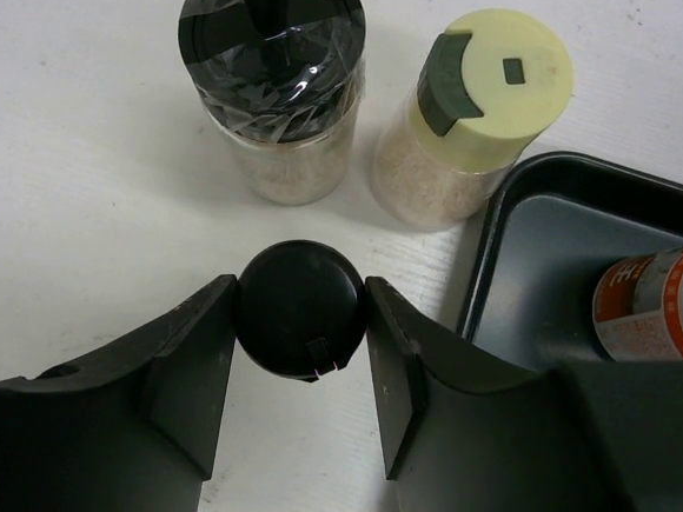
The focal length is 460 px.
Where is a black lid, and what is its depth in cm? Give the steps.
Pixel: (298, 318)
Opposite edges: (299, 241), (299, 378)
Size in the image = 378 − 241 = 137 px
Real size ≈ 4.0 cm
Distance from the camera = focal length × real size ÷ size in the image = 460 × 4.0 ÷ 137 = 13.4 cm
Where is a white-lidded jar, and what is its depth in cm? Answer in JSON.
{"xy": [495, 82], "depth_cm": 14.7}
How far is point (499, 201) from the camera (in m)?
0.22
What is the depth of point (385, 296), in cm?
12.1
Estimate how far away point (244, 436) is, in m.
0.23
